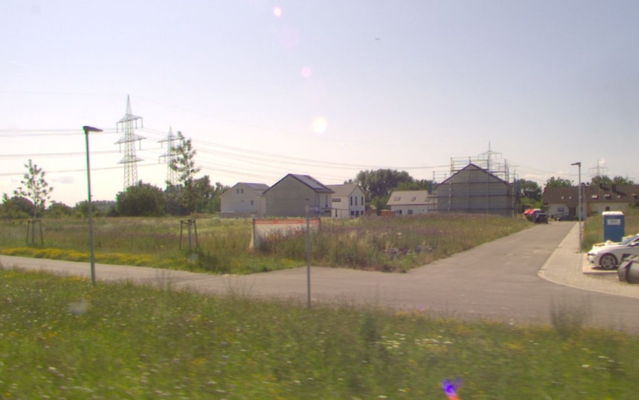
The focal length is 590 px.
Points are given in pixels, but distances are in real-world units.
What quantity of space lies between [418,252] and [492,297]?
14729 millimetres

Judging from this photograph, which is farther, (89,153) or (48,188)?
(48,188)

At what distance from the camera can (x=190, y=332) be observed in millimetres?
9386

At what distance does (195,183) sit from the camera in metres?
27.9

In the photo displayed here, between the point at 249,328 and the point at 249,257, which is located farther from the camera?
the point at 249,257

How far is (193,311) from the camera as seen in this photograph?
10.5 meters

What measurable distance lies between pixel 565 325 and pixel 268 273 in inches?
565

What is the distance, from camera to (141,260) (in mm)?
26756

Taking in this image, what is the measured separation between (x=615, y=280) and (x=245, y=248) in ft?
55.5

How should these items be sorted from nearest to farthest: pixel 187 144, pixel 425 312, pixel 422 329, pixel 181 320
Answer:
pixel 181 320
pixel 422 329
pixel 425 312
pixel 187 144

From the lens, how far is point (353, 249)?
87.5ft

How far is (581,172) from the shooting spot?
33.1 m

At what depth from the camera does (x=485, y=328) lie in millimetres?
10374

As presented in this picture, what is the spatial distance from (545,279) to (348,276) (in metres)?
7.45

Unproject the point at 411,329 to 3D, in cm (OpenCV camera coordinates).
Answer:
(180, 244, 1132)

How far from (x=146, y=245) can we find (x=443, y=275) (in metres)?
20.0

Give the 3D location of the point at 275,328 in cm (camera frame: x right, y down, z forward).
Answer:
(-66, 190, 913)

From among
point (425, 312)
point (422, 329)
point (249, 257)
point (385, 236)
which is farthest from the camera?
point (385, 236)

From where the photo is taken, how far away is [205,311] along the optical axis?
10960 mm

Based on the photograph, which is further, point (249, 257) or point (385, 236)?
point (385, 236)

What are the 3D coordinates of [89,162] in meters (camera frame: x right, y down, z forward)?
(-7.29, -1.13, 19.73)

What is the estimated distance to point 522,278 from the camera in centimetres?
2167

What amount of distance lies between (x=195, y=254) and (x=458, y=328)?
18.5m
